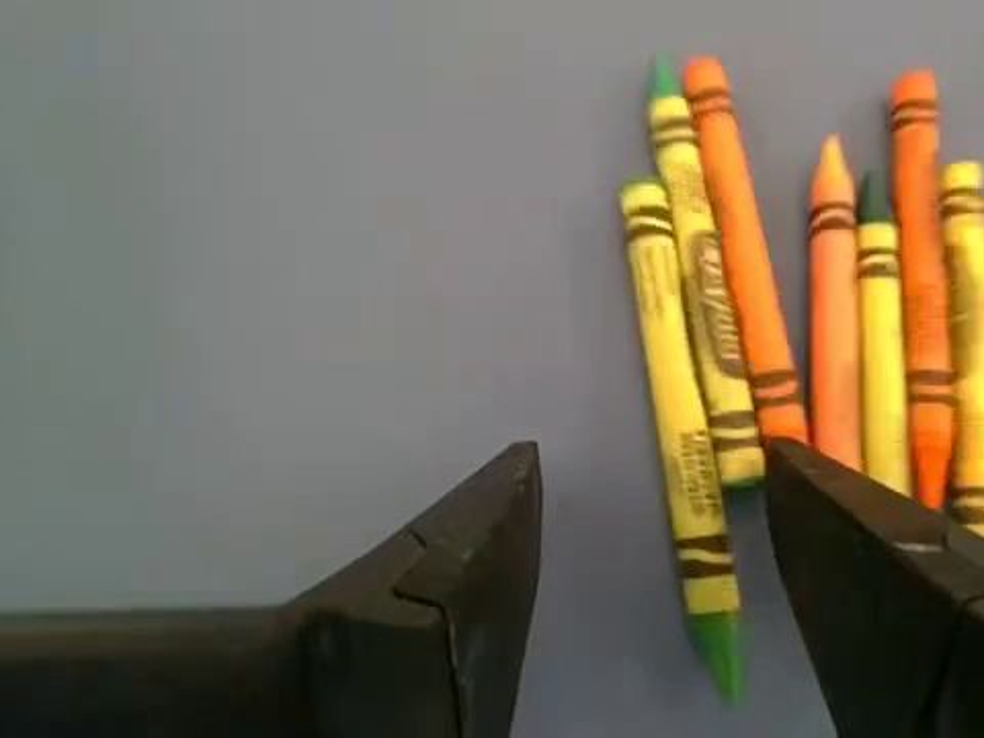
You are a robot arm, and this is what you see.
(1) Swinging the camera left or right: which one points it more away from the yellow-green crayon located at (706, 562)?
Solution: Left
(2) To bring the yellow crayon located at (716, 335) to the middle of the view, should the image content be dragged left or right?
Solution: Left
